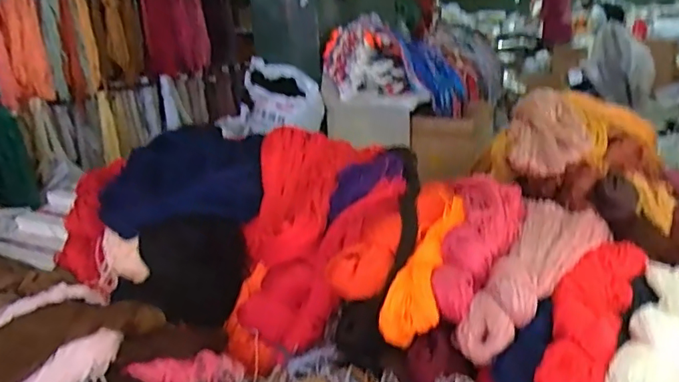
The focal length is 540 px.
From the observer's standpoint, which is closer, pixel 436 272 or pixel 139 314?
pixel 436 272

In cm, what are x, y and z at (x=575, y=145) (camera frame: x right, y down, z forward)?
(40.3, -7.8, 91.4)

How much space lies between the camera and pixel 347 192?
2.687 ft

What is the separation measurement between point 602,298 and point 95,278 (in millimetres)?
751

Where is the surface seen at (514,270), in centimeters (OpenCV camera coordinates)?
(20.9, 9.5, 63.9)

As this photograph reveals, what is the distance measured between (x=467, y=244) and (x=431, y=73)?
211.8 centimetres

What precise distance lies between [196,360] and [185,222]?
20.3 centimetres

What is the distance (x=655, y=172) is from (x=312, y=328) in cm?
73.3

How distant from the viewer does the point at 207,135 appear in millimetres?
982

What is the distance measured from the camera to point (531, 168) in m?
0.94

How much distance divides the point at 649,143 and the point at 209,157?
2.699 feet

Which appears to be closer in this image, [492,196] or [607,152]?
[492,196]

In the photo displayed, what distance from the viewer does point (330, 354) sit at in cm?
71.4

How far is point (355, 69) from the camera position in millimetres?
2518

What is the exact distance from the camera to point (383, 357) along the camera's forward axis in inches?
26.49

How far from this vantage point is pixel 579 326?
0.59m

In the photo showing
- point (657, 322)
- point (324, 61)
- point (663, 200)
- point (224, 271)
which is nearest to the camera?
point (657, 322)

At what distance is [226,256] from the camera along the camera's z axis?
0.86 m

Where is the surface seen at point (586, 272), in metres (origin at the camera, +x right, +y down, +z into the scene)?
(0.312, 0.103, 0.676)

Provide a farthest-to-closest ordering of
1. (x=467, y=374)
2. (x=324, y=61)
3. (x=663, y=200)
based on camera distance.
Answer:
(x=324, y=61), (x=663, y=200), (x=467, y=374)

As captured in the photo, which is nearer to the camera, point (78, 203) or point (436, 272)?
point (436, 272)

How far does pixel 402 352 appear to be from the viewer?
661 mm

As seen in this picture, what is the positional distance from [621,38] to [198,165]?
1.67m
